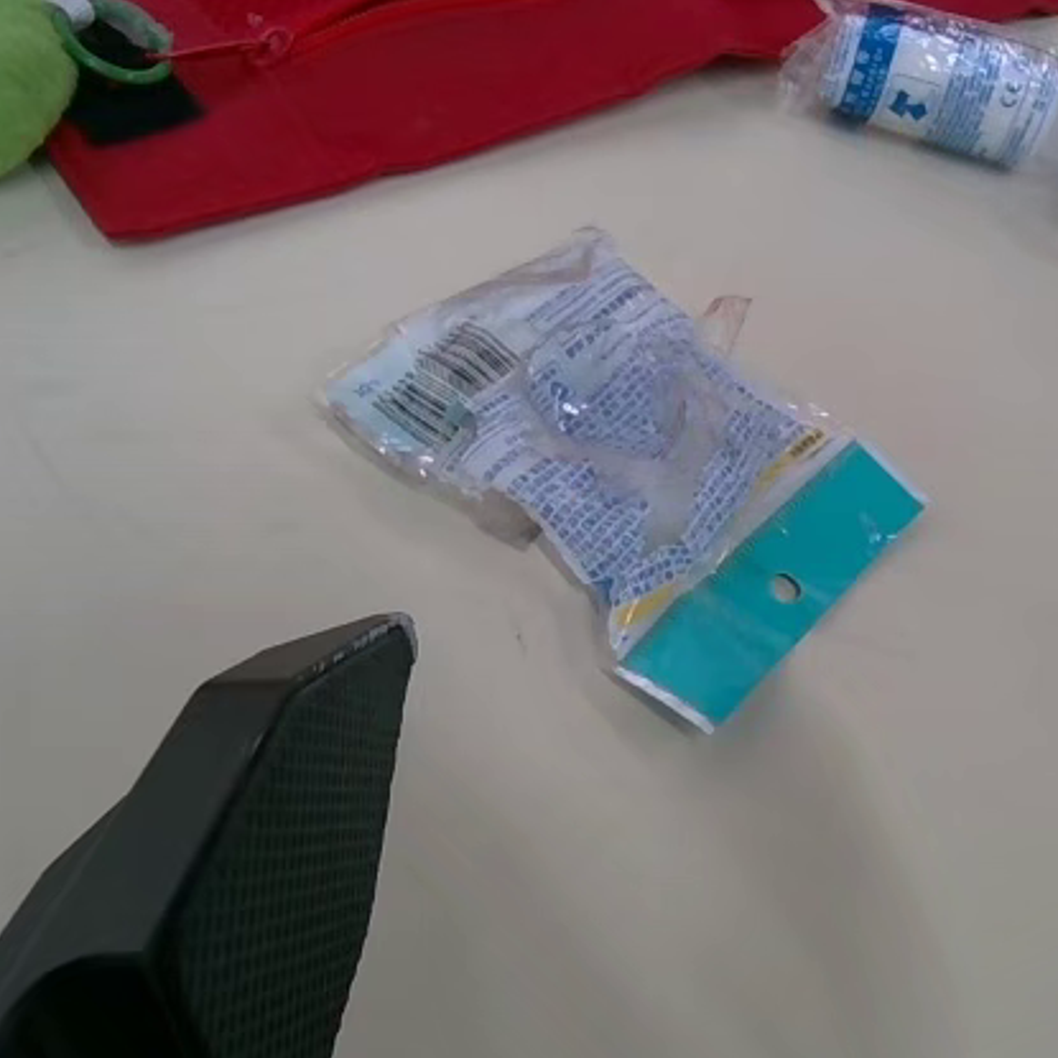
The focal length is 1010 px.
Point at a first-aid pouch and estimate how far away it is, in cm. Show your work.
Location: (587, 409)
Endpoints: (466, 292), (815, 621)
Apparent span = √((815 − 466)² + (621 − 292)²) = 480 px
True span ≈ 8.5 cm
Distance = focal length × true span / apparent span = 1010 × 8.5 / 480 = 17.9 cm
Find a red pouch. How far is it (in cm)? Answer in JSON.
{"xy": [350, 57], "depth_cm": 21.5}
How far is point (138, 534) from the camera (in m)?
0.140
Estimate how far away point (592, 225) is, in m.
0.206
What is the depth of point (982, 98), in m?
0.258
